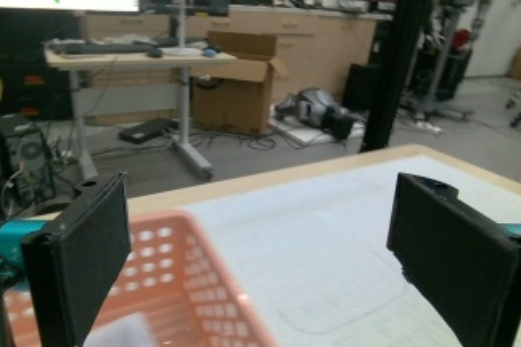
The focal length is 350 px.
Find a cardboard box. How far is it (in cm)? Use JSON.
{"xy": [230, 100], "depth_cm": 240.0}
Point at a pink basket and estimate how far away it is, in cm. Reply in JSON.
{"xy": [176, 286], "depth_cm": 31.0}
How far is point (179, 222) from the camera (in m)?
0.28
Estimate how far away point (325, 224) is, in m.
0.43
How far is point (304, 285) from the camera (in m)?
0.34
